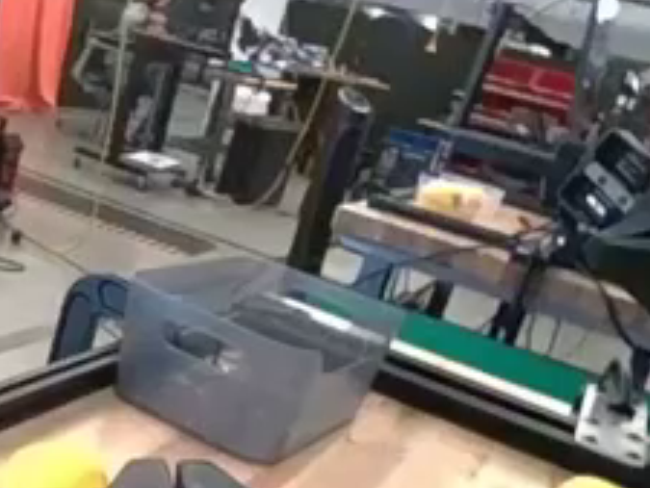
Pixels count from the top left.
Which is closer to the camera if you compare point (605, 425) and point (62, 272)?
point (605, 425)
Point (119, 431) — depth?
roughly 56 cm
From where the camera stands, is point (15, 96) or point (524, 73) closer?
point (524, 73)
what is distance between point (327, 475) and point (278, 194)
roughly 538 cm
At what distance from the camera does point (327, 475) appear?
roughly 60 cm
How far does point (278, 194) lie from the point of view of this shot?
roughly 595 cm
